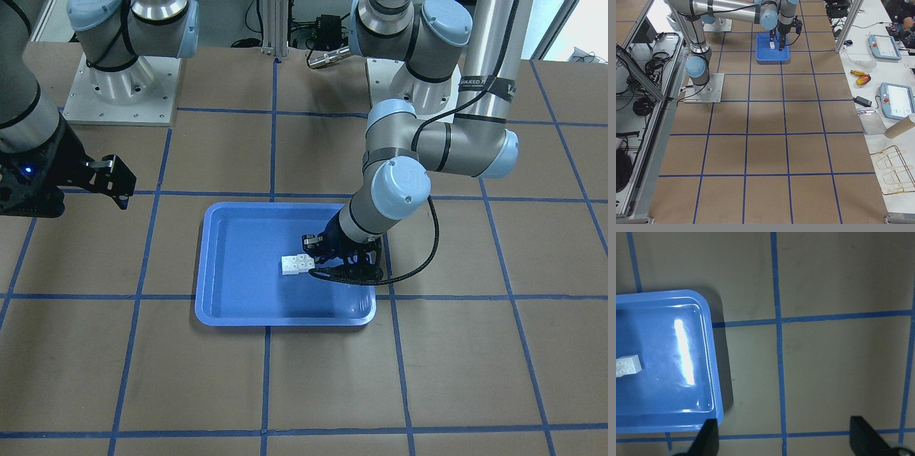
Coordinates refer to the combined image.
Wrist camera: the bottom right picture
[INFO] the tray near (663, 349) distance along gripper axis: 25.6 centimetres
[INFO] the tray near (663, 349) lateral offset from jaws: Left: 20.9 centimetres
